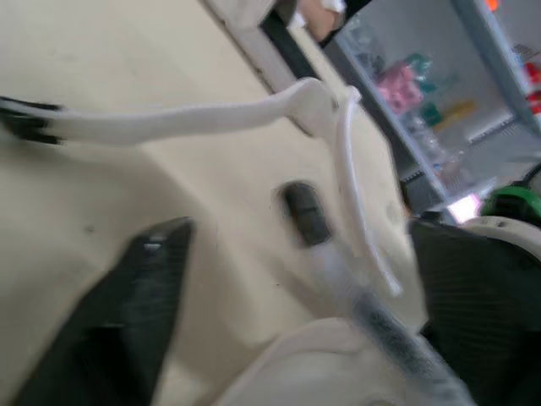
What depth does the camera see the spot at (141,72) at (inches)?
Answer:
roughly 6.3 inches
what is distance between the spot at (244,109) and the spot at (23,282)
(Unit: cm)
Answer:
roughly 8.3 centimetres
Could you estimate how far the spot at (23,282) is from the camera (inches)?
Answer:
roughly 3.2 inches
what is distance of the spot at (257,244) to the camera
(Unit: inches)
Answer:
roughly 6.4 inches
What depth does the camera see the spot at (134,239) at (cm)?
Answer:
roughly 8.1 centimetres
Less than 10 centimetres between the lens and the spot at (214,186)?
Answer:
no
